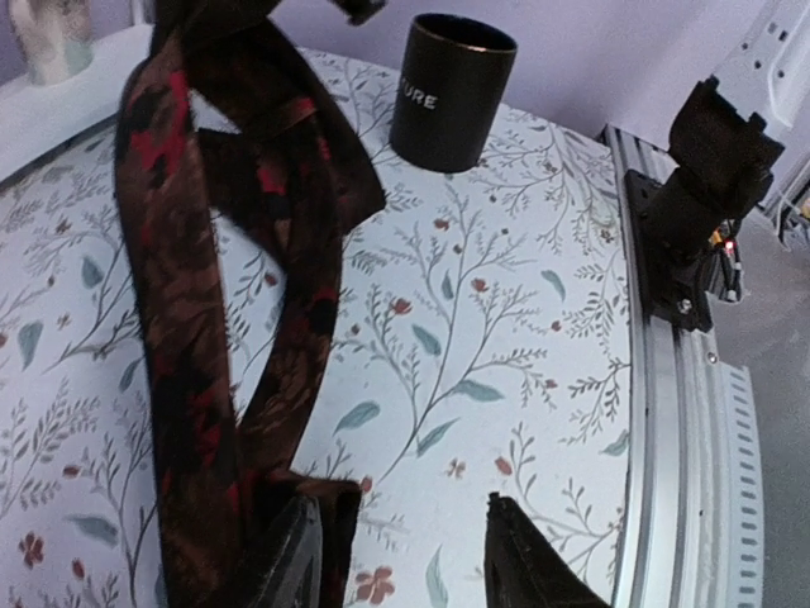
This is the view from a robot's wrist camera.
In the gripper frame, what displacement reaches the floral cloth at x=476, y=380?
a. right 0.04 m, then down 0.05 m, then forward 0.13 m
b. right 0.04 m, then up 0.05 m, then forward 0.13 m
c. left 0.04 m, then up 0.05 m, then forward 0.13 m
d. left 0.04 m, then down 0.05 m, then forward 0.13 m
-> a
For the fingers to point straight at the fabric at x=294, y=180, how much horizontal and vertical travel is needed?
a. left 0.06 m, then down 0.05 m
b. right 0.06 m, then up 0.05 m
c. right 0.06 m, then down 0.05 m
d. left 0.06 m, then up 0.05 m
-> d
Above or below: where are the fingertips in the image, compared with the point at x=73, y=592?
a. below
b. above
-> b
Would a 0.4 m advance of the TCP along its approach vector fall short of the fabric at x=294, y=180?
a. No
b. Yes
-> a
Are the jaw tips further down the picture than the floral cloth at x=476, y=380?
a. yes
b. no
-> a
